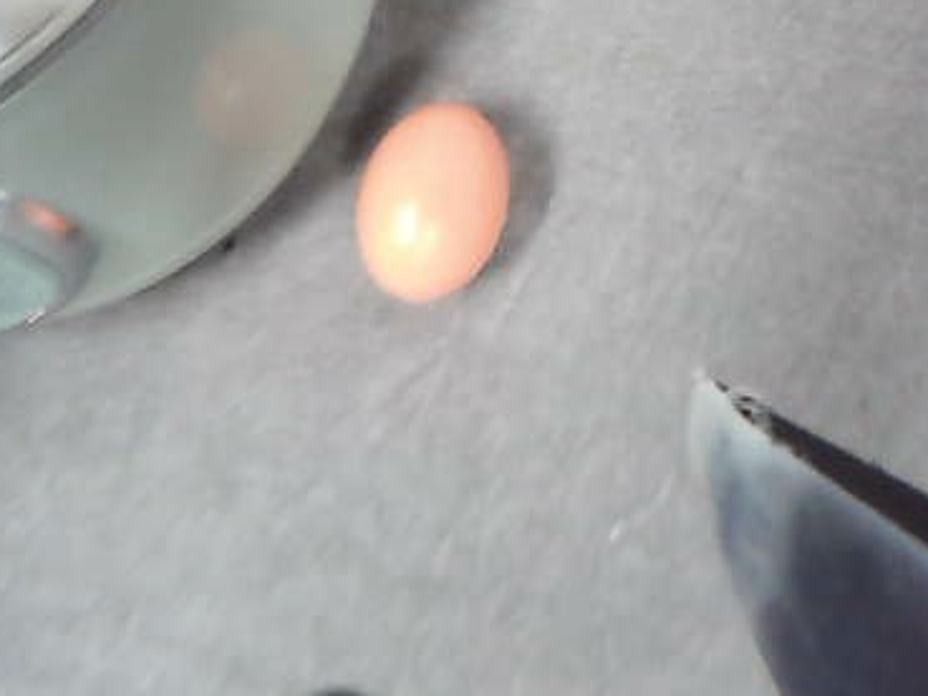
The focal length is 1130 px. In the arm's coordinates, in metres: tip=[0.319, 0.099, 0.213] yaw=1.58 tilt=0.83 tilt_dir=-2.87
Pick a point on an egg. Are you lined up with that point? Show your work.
Egg: pixel (432, 200)
Spot straight below the gripper: (516, 575)
Gap right in the picture ≈ -0.013 m
Gap up in the picture ≈ 0.095 m
Picture right, in the arm's axes = (cos(yaw), sin(yaw)) = (cos(1.58), sin(1.58)) = (-0.009, 1.000)
Picture up, in the arm's axes = (-sin(yaw), cos(yaw)) = (-1.000, -0.009)
Move = gap right * picture right + gap up * picture up = -0.013 * (-0.009, 1.000) + 0.095 * (-1.000, -0.009) = (-0.095, -0.014) m
New position = tip + move = (0.319, 0.099) + (-0.095, -0.014) = (0.224, 0.085) m
Length of the move = sqrt((-0.095)^2 + (-0.014)^2) = 0.096 m
Lined up (within 0.02 m)? 0.096 >= 0.02, so no
